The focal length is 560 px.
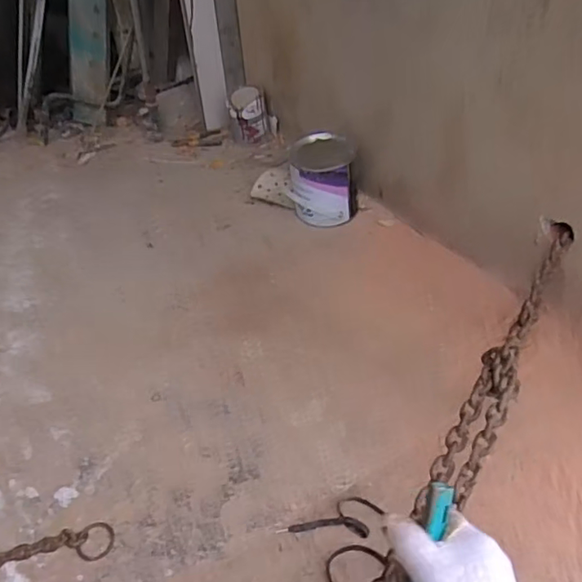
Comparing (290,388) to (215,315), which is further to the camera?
(215,315)

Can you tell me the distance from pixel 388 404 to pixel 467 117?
515 mm

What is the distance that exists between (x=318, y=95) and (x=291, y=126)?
0.198 m

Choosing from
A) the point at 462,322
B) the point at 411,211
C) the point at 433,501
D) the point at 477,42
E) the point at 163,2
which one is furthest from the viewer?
the point at 163,2

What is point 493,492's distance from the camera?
2.677 feet

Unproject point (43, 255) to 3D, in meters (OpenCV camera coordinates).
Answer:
(-0.546, -0.079, 1.248)

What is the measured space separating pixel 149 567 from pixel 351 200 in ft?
2.755

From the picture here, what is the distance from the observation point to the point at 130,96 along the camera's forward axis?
70.89 inches

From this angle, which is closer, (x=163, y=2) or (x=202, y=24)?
(x=202, y=24)

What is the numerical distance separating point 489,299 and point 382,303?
0.201 metres

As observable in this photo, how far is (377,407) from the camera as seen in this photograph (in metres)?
0.927

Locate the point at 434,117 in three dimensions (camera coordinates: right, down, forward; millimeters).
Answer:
(266, -322, 1044)

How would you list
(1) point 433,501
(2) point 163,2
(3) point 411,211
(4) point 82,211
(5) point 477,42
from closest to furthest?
(1) point 433,501 → (5) point 477,42 → (3) point 411,211 → (4) point 82,211 → (2) point 163,2

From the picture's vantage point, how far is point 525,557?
29.19 inches

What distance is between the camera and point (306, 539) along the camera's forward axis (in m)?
0.779

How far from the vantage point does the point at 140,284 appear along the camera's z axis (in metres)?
1.157

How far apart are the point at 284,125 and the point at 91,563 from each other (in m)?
1.163

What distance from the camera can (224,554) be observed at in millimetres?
764

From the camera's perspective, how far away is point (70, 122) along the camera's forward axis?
1681mm

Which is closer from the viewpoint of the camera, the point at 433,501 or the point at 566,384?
the point at 433,501

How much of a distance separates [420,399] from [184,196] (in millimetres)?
775

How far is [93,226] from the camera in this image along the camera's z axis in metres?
1.331

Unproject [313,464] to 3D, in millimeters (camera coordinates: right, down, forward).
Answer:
(35, 263, 852)
